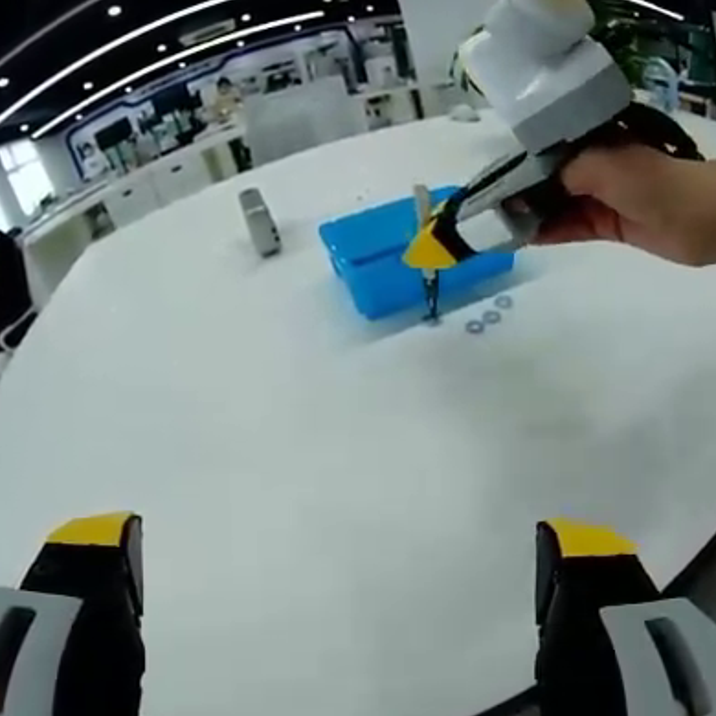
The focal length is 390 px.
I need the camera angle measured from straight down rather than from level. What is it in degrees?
Approximately 48 degrees.
